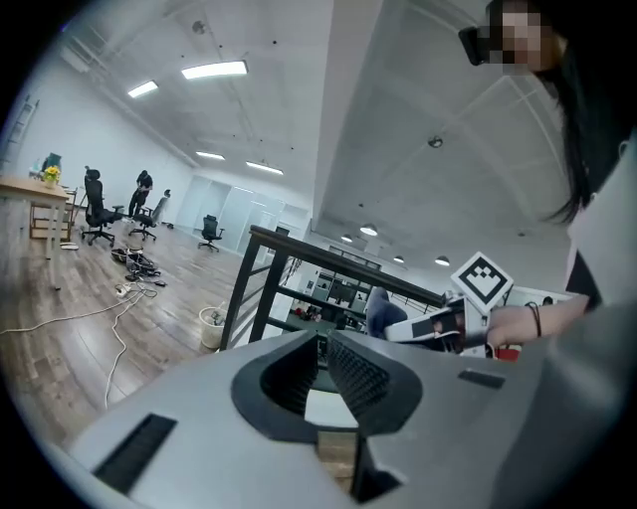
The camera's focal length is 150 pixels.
the point at <456, 312> camera depth: 0.15 metres.
camera depth of the point at <238, 141>: 4.37 metres.
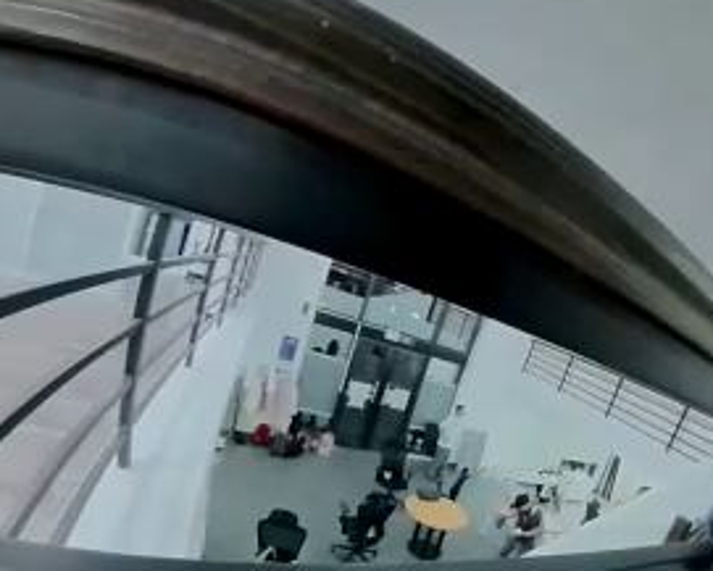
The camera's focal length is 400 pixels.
the point at <338, 82> camera depth: 0.14 metres.
camera depth of the point at <340, 217>: 0.16 metres.
